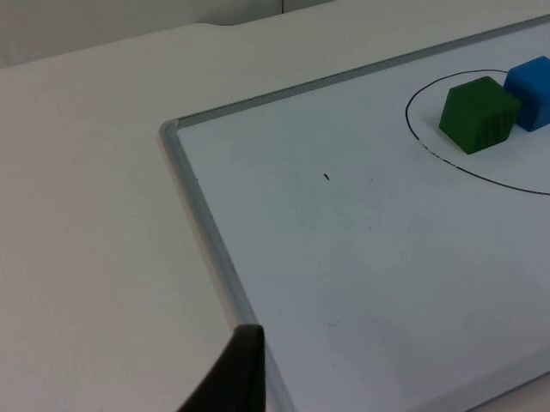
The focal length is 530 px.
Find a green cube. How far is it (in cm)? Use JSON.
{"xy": [479, 112], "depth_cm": 50.4}
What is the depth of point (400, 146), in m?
0.550
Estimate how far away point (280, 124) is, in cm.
58.1
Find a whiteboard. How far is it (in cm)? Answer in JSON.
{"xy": [384, 251], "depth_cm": 46.4}
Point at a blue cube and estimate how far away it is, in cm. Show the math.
Pixel: (528, 81)
Opposite edges: (526, 63), (526, 130)
Size in the image = 130 - 63 = 67 px
Actual size ≈ 6.8 cm
Depth = focal length · actual size / size in the image = 530 · 6.8 / 67 = 53.8 cm
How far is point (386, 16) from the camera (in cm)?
71.8
